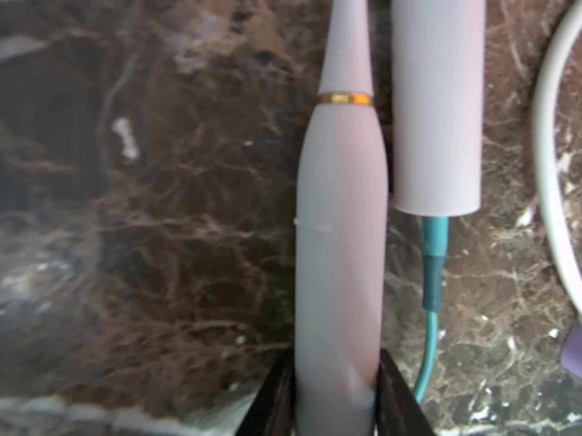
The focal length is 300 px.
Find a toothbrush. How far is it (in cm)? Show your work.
Position in the image: (335, 379)
Endpoints: (296, 199), (387, 203)
Span in pixels = √((387 − 296)² + (203 − 199)²) = 91 px
Physical span ≈ 2.1 cm
Distance from the camera = focal length × physical span ÷ span in pixels = 300 × 2.1 ÷ 91 = 6.9 cm
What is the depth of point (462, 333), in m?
0.109
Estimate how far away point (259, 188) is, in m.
0.075
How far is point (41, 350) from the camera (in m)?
0.066
